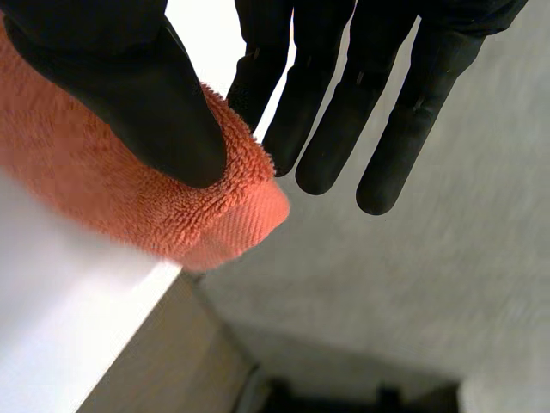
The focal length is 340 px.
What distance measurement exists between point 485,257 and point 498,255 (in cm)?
2.4

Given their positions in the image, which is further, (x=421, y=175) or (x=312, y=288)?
(x=312, y=288)

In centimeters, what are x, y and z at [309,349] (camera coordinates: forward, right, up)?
(115.6, 12.9, -50.0)

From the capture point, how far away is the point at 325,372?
1200 mm

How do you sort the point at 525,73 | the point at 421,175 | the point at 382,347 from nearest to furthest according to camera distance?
1. the point at 525,73
2. the point at 421,175
3. the point at 382,347

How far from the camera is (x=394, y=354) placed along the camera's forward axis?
39.96 inches

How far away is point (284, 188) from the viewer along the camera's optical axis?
0.821 meters

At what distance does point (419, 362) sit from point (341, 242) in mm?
482

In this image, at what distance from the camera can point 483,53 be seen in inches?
21.23

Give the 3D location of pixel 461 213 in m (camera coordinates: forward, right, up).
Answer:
(0.701, 0.395, -0.021)

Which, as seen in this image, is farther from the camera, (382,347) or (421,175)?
(382,347)

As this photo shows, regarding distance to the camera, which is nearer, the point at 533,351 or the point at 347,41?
the point at 347,41

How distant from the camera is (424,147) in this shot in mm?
653

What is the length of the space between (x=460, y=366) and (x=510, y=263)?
0.402m

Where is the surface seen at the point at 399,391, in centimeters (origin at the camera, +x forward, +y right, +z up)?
(111.1, 42.1, -62.3)

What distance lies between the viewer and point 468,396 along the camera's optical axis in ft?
3.301

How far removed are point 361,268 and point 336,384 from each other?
1.957ft

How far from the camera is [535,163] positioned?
1.974 ft

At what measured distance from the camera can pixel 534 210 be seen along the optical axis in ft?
2.121

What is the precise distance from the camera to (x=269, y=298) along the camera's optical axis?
1.077m

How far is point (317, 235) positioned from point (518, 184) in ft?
1.426

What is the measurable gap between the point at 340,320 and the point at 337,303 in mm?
75

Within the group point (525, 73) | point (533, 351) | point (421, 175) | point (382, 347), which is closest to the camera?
point (525, 73)
